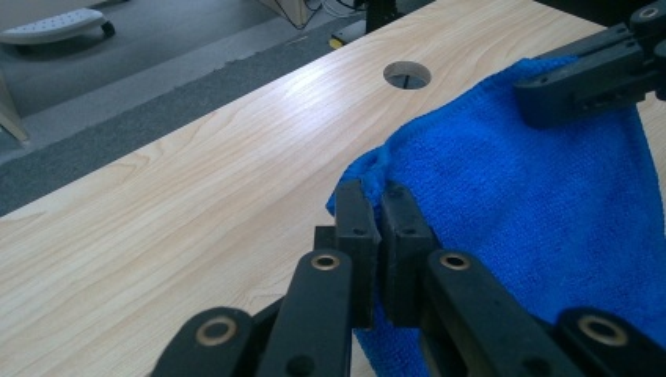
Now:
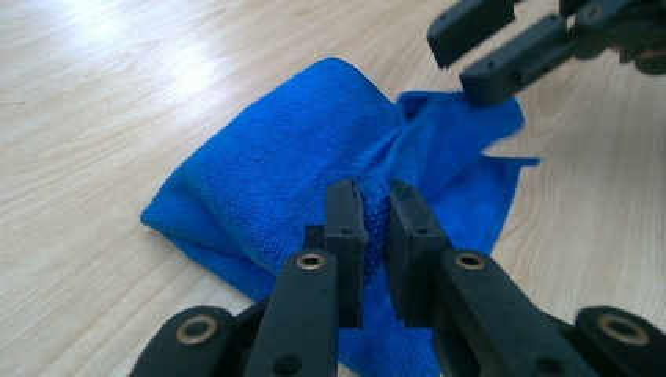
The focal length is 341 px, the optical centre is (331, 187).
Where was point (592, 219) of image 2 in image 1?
out of view
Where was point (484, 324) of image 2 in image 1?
on the gripper
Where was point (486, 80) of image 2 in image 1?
moved
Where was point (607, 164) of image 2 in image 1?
out of view
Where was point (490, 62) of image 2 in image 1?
moved
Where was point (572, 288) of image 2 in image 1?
out of view
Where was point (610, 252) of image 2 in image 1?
out of view
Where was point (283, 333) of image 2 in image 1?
on the gripper
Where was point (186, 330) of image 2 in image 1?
on the gripper
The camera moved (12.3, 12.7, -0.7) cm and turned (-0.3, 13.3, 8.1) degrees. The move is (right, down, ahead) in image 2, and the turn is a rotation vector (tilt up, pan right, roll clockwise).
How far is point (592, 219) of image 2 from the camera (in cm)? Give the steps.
In image 1: out of view, so can't triangulate
Depth by eye ~ 19.4 cm
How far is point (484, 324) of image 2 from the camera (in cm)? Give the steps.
In image 1: it moves with the camera, so can't triangulate
Depth by eye ~ 4.9 cm
